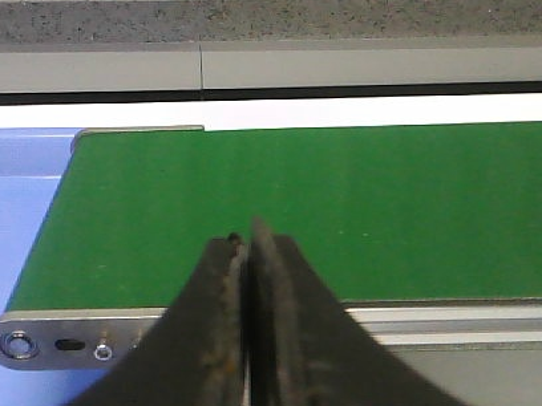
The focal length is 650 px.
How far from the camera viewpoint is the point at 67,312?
0.27 metres

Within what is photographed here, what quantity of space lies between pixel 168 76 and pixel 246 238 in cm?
30.6

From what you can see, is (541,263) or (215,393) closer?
(215,393)

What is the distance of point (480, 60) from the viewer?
1.896 feet

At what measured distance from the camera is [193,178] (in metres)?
0.35

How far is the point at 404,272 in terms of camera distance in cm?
28.7

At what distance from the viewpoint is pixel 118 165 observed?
357 millimetres

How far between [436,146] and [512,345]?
125 millimetres

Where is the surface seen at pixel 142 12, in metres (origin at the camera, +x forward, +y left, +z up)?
(0.525, 0.106, 0.157)

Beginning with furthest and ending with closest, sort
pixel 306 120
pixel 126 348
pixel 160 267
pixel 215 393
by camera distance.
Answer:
pixel 306 120 → pixel 160 267 → pixel 126 348 → pixel 215 393

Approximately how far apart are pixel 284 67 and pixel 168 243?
308mm

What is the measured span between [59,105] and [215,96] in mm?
139

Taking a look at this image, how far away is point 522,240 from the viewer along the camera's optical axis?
306mm

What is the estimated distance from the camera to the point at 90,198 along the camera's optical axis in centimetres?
33.2

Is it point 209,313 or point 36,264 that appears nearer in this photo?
point 209,313

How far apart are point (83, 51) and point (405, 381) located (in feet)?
1.73

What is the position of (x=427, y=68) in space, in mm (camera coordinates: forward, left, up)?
(581, -139, 120)

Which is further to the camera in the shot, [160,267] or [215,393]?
[160,267]

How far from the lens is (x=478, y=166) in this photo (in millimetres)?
356

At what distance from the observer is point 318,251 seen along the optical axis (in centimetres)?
29.8

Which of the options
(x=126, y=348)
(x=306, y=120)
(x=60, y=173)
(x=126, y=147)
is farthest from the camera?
(x=306, y=120)

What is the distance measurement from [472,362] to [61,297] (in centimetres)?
17.5

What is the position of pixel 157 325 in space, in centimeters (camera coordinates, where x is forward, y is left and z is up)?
(8.3, 1.4, -1.5)
